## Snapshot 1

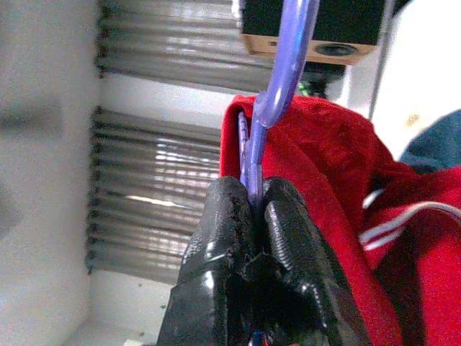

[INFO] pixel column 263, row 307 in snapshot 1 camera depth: 6.0 centimetres
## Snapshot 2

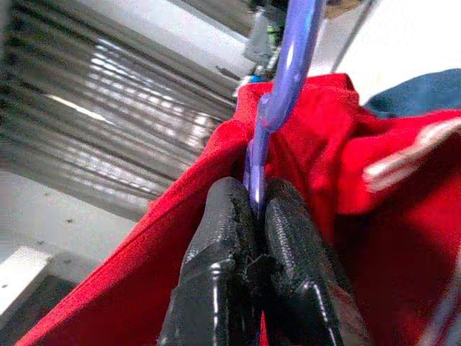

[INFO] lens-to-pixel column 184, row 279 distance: 6.0 centimetres
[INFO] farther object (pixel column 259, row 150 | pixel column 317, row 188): pixel column 317, row 188
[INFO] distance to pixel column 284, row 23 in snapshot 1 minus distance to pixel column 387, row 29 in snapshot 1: -63.2 centimetres
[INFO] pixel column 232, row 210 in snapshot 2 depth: 7.1 centimetres
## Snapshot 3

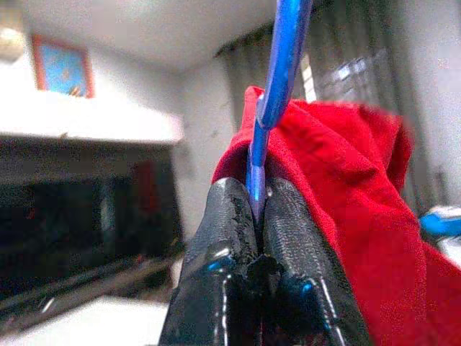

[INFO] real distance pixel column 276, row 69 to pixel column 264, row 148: 2.5 centimetres
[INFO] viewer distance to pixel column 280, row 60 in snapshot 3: 6.3 centimetres
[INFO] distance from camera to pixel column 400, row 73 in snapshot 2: 43.2 centimetres
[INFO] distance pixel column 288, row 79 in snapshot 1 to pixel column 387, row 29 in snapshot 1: 79.4 centimetres
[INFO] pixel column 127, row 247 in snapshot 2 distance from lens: 8.9 centimetres
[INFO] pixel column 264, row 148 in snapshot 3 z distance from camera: 8.3 centimetres
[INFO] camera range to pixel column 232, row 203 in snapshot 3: 7.2 centimetres
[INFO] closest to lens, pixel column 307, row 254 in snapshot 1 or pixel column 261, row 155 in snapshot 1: pixel column 307, row 254 in snapshot 1
